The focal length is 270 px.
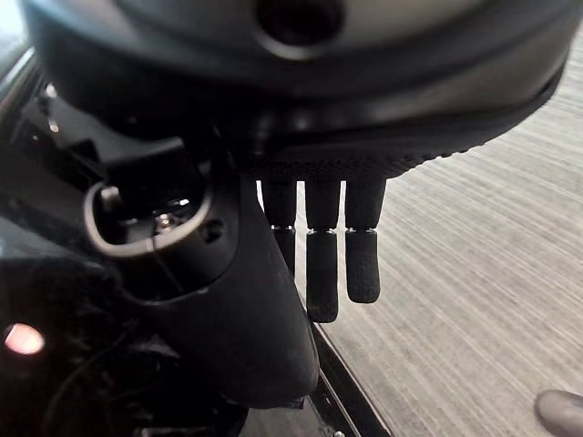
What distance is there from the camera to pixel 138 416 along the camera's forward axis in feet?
0.24

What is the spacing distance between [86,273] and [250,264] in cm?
3.5

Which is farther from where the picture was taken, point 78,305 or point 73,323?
point 73,323

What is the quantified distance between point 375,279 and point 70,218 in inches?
4.97

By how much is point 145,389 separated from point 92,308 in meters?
0.03

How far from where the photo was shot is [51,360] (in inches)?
3.31

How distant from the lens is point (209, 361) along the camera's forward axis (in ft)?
0.23

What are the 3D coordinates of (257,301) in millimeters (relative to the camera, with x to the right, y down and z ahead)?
(-9, 20, 73)

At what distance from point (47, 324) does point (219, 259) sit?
0.221 feet

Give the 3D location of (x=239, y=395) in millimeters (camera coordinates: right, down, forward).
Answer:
(-15, 48, 80)

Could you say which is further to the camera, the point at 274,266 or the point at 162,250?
the point at 274,266

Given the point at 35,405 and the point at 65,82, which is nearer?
the point at 65,82

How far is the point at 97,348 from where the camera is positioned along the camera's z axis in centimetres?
8.9

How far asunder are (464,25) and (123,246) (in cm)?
7.0

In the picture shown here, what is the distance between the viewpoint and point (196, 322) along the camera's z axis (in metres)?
0.06

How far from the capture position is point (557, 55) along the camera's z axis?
1.89 inches

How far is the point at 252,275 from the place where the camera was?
0.07 meters

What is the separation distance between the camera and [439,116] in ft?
0.18

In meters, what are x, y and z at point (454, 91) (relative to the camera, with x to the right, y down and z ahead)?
(0.030, -0.026, 0.051)

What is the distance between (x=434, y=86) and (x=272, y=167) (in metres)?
0.04

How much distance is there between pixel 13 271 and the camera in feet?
0.21
